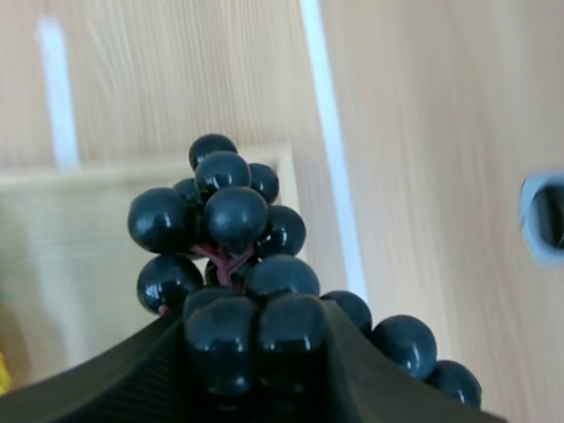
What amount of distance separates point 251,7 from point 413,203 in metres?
0.175

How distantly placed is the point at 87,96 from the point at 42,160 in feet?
0.154

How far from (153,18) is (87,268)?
16.2cm

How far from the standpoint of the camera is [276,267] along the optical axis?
114 millimetres

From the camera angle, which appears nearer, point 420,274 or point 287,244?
point 287,244

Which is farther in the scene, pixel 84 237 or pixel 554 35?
pixel 554 35

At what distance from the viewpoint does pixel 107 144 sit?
0.254 meters

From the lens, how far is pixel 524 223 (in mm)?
298

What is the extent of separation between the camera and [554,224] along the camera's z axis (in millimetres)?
302

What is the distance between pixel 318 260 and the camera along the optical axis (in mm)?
269

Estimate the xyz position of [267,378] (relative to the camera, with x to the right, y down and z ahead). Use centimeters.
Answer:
(-0.3, 3.9, 9.6)

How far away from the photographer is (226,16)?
0.894 feet

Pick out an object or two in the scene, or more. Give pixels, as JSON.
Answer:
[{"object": "grapes", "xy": [242, 267]}]

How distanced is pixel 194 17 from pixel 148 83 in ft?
0.180

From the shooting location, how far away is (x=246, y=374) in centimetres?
9.6

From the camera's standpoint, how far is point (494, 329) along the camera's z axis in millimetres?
287

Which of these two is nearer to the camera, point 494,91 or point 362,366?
point 362,366

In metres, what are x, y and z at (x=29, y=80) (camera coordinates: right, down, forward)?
(-0.151, -0.079, 0.250)
